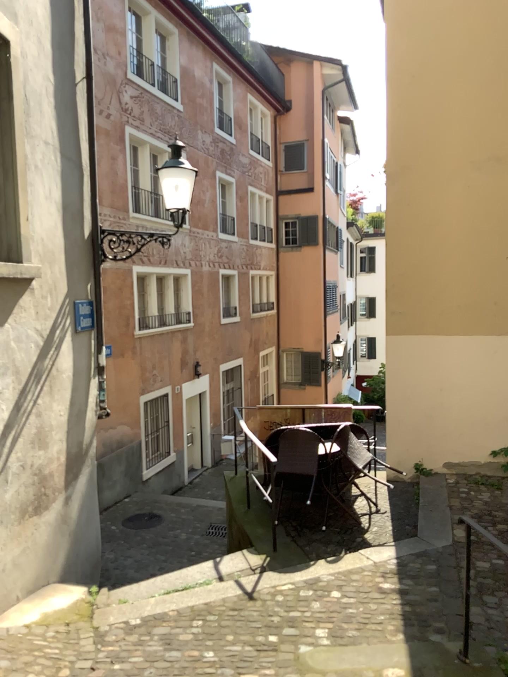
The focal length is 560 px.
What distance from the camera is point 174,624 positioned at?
3736 mm

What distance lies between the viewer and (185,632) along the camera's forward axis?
3551 mm

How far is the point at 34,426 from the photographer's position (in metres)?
4.53

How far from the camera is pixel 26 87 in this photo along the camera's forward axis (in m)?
4.28

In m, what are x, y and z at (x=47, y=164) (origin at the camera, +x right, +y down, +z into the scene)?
(-1.78, -1.48, 4.76)

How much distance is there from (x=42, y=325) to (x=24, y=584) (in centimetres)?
206

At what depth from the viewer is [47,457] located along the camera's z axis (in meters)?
4.93

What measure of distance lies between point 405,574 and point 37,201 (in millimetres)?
4215

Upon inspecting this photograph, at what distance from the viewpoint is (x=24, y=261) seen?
430 cm

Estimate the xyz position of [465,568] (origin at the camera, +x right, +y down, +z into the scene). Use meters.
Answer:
(1.20, 1.32, 3.17)

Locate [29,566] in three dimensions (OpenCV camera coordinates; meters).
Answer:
(-1.82, 1.84, 4.47)

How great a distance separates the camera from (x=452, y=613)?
12.2ft

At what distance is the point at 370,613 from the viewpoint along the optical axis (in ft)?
12.5

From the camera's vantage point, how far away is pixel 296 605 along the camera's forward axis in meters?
4.06
